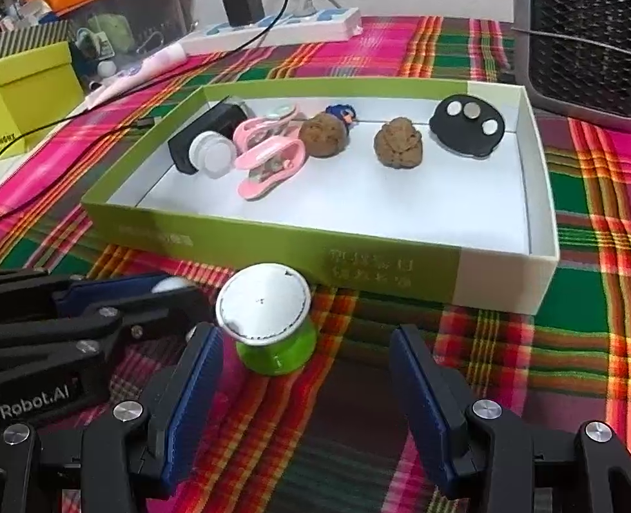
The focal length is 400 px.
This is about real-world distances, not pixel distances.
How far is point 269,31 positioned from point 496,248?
0.401 metres

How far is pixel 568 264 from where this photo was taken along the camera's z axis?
0.158 m

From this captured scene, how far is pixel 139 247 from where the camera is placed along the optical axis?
8.25 inches

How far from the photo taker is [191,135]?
0.798 ft

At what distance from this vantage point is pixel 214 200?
0.233 meters

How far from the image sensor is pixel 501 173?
20.6 cm

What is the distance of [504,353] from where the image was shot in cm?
13.9

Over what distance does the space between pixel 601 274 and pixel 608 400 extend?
6.2cm

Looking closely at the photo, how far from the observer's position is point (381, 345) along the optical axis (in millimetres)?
152

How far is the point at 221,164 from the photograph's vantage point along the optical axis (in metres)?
0.244

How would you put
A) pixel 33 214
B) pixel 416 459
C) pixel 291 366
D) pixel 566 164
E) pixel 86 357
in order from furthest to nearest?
pixel 33 214, pixel 566 164, pixel 291 366, pixel 416 459, pixel 86 357

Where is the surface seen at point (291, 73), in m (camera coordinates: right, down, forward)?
(-0.023, -0.176, 0.354)

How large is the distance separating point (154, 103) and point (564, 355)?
1.384 ft

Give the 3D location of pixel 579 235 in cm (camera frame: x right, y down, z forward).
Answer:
(13.3, -0.9, 16.8)

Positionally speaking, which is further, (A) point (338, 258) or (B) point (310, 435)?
(A) point (338, 258)

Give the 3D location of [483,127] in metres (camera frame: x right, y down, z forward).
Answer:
(0.102, -0.076, 0.214)

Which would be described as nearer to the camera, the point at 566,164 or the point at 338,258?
the point at 338,258

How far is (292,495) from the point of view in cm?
11.8

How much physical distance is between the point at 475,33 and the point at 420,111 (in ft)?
0.824

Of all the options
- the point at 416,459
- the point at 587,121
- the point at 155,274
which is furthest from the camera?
the point at 587,121

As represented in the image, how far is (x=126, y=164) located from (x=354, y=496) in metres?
0.223

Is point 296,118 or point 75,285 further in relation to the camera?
point 296,118

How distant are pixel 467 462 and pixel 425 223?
0.451ft
